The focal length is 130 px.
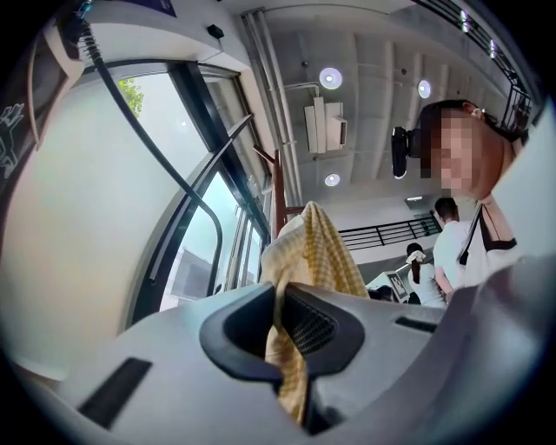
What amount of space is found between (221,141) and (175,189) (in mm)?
737

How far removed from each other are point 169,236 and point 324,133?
4.277 meters

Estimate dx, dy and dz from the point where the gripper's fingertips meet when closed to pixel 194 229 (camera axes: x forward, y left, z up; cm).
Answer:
(76.5, 62.2, -0.6)

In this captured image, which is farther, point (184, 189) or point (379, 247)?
point (379, 247)

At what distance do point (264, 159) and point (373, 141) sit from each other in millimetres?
4279

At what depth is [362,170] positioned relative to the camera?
5.074m

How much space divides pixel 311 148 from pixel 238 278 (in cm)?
405.7

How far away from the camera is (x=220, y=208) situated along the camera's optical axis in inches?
49.04

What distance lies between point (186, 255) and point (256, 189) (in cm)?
140.4

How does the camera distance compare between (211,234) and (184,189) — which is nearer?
(184,189)

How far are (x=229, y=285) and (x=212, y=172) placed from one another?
108.8cm

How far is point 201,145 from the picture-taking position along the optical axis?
104.9 centimetres

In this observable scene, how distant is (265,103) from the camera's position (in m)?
2.328

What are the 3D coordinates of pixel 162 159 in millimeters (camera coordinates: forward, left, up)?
(289, 333, 180)

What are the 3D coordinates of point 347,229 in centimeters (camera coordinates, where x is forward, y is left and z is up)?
(469.6, -272.8, -30.8)

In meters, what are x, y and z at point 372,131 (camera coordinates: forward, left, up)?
(3.617, -3.474, 3.277)

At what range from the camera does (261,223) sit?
7.334 feet

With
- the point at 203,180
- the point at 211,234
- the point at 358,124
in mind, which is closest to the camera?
the point at 203,180

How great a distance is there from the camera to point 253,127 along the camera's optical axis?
269.2cm

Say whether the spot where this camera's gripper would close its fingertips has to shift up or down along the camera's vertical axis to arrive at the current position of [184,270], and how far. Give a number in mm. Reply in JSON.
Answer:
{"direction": "down", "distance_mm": 272}

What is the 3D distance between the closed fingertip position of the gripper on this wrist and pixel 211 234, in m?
1.123

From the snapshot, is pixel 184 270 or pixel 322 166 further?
pixel 322 166

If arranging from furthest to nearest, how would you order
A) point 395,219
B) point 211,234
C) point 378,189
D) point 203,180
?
point 378,189 > point 395,219 > point 211,234 > point 203,180

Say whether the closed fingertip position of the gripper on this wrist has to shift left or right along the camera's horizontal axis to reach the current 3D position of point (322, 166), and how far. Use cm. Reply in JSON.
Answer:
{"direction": "right", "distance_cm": 186.8}

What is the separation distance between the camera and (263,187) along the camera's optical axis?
3.538 meters

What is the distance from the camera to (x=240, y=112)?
229.0cm

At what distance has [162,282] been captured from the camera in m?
0.507
